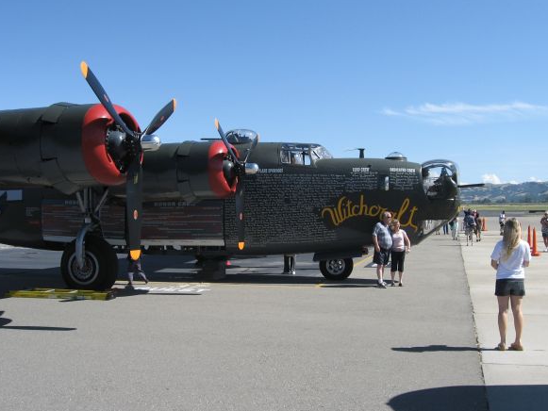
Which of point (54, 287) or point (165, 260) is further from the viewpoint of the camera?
point (165, 260)

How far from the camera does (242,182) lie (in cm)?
1401

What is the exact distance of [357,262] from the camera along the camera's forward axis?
2074cm

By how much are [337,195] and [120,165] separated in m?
5.70

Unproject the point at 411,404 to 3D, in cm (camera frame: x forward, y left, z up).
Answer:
(506, -130, -189)

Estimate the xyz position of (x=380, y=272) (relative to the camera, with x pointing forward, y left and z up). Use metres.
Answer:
(13.03, -2.59, -1.64)

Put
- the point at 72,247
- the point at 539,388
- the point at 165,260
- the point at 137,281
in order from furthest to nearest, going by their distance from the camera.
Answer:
1. the point at 165,260
2. the point at 137,281
3. the point at 72,247
4. the point at 539,388

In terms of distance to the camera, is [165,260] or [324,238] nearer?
[324,238]

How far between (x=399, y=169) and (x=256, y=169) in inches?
146

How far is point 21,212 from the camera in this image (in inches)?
595

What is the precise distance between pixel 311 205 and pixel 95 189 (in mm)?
5384

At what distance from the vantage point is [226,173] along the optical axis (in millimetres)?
13737

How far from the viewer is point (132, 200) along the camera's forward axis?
10530mm

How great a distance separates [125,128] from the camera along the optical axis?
10.3 meters

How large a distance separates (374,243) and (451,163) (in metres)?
3.16

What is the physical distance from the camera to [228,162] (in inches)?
544

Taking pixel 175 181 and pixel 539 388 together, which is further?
pixel 175 181

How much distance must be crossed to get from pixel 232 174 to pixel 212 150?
84 centimetres

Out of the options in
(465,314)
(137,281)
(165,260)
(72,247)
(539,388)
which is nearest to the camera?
(539,388)

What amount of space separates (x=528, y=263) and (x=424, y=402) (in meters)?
2.98

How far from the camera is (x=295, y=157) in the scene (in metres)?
14.3

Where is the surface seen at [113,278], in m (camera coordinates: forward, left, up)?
(12.01, 3.57, -1.63)

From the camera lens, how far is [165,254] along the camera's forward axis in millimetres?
14984
